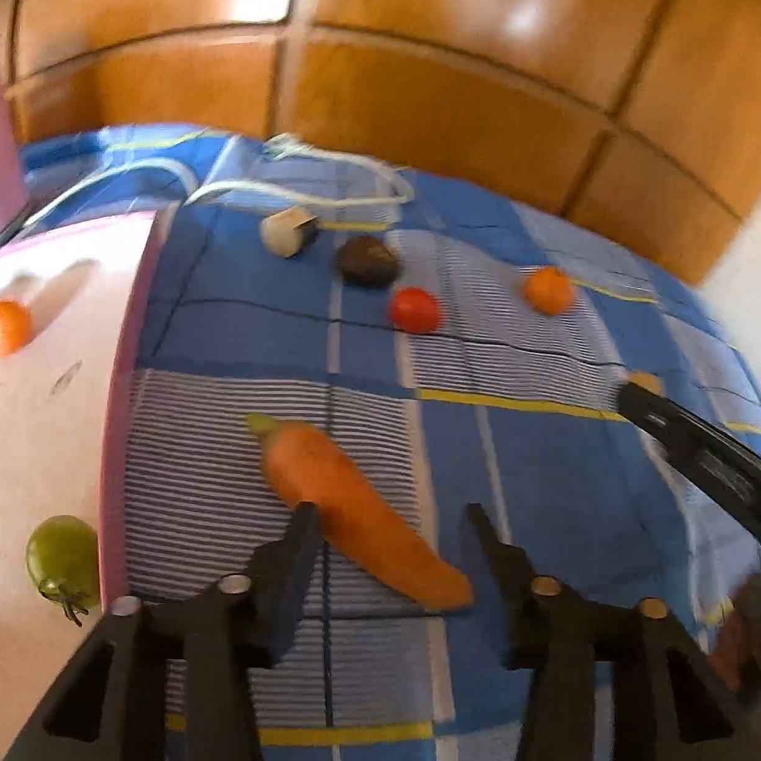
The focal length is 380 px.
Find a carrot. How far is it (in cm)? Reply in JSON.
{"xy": [304, 465], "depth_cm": 12.9}
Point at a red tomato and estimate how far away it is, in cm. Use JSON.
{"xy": [413, 309], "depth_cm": 20.8}
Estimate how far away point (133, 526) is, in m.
0.119
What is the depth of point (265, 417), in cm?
15.8
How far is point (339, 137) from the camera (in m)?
0.340
